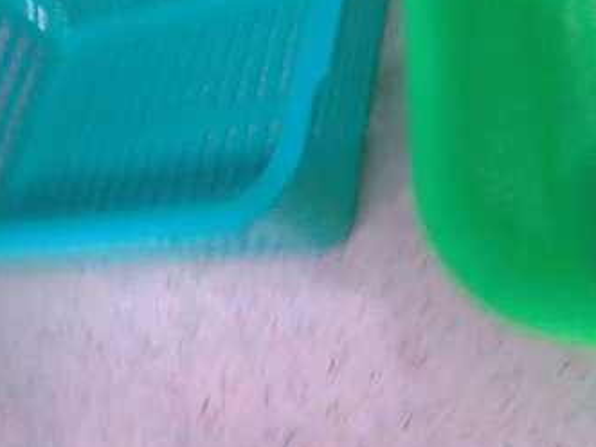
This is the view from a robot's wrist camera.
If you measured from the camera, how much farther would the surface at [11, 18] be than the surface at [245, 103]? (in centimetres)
10.6 cm
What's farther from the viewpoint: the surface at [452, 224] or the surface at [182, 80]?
The surface at [182, 80]
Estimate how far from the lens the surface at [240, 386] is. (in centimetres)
35.5 cm
